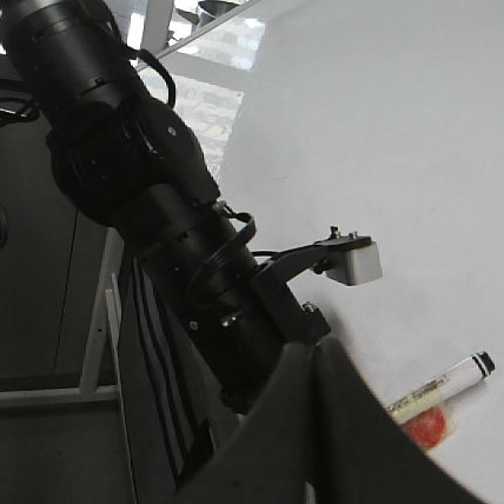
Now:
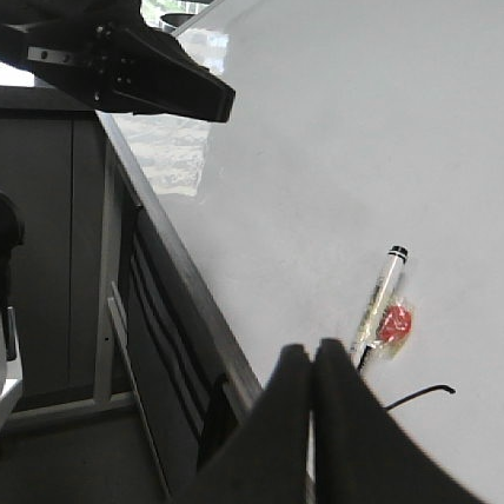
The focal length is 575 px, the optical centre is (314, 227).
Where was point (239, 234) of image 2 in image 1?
hidden
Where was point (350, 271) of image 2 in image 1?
[372, 343]
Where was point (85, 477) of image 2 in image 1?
[58, 470]
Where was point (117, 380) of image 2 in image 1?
[105, 373]
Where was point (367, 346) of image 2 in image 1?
hidden
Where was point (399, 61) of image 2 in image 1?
[456, 98]
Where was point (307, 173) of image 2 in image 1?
[336, 212]
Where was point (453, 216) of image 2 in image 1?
[503, 298]
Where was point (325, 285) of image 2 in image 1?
hidden
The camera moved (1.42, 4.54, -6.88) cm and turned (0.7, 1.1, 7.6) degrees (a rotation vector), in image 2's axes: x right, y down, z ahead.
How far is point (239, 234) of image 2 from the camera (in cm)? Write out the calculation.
In image 1: hidden, so can't triangulate
Depth ≈ 57.6 cm
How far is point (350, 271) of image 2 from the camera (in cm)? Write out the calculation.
In image 1: (372, 343)
Lens distortion: small
Corrected for the turn = (372, 343) rotated by (-0.7, -1.1, -7.6) degrees = (376, 342)
Parallax in y = 342 - 271 = 71 px
Pixels from centre = 342 - 227 = 115 px
Depth = (focal length × move down - pixels from centre × move ahead) / parallax = (575 × 4.54 - 115 × (-6.88)) / 71 = (2610.5 - (-791.2)) / 71 = 3401.7 / 71 = 47.9 cm
